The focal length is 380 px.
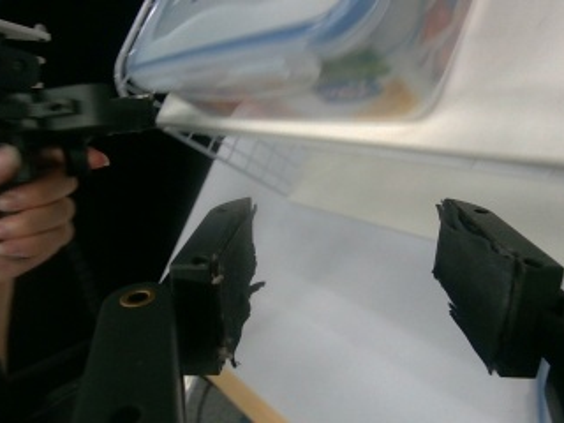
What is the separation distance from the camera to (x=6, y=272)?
0.290m

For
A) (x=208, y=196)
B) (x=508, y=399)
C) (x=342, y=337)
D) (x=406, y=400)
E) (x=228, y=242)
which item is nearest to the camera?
(x=228, y=242)

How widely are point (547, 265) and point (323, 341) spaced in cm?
35.7

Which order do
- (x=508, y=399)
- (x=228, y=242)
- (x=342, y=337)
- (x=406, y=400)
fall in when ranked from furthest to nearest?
(x=342, y=337) → (x=406, y=400) → (x=508, y=399) → (x=228, y=242)

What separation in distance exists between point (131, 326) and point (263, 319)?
42.5cm

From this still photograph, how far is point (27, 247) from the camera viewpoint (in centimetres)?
27.9

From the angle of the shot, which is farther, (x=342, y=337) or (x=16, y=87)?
(x=342, y=337)

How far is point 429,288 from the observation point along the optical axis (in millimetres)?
339

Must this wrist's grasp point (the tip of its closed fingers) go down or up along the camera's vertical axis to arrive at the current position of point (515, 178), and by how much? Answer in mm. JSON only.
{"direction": "up", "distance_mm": 33}

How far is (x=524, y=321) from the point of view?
68 mm

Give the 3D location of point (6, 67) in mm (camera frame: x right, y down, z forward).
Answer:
(-191, -100, 279)

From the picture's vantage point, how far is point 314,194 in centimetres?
45.8

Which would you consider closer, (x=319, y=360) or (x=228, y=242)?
(x=228, y=242)

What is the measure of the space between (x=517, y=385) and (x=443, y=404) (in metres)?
0.060

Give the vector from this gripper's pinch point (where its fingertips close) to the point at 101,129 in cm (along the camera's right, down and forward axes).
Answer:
(-12.7, -5.7, 13.1)

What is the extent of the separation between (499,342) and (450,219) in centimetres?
3.1

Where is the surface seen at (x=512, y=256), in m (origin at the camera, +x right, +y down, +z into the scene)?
(0.043, 0.008, 0.068)

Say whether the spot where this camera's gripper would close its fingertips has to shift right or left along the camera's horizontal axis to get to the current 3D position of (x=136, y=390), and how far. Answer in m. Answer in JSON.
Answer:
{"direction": "left", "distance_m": 0.035}

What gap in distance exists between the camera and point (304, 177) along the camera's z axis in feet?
1.579

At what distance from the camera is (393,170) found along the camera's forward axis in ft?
1.278

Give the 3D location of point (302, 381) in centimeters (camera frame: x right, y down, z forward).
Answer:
(2.2, 17.9, 40.1)

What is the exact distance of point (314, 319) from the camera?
1.364 feet

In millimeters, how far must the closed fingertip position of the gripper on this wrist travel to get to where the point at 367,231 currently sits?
304

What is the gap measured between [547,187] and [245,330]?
36.4cm

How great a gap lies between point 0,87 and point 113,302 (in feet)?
0.936

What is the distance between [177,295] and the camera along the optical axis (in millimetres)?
73

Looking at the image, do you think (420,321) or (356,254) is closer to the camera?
(420,321)
